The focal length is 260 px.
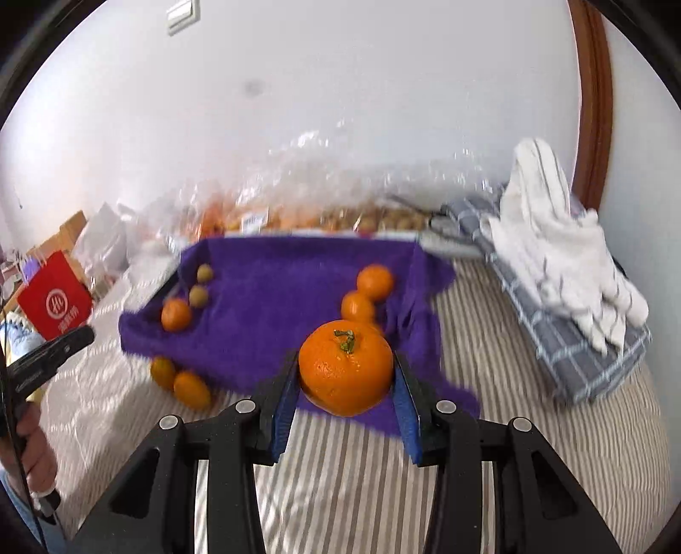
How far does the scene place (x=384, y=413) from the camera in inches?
6.70

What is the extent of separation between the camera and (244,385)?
0.654 feet

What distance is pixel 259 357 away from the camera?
0.784 feet

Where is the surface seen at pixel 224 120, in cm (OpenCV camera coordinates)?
(-23.8, -33.3, 39.6)

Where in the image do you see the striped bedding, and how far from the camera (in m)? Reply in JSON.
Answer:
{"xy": [341, 469], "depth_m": 0.161}

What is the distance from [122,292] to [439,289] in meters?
0.531

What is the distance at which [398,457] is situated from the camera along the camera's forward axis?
164 millimetres

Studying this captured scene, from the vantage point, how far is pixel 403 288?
0.907 feet

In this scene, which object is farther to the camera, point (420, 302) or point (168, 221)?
point (168, 221)

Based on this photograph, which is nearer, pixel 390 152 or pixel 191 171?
pixel 390 152

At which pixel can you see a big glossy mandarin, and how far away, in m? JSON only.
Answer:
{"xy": [346, 369], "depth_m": 0.095}

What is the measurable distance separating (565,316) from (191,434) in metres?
0.299

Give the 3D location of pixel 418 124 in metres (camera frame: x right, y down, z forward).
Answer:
(0.123, -0.280, 0.369)

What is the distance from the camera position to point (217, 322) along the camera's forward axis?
0.279m

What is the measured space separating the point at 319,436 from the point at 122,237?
671mm

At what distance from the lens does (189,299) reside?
11.53 inches

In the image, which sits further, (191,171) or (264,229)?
(191,171)

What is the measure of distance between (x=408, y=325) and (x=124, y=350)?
0.354 meters

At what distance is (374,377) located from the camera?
9.6 cm
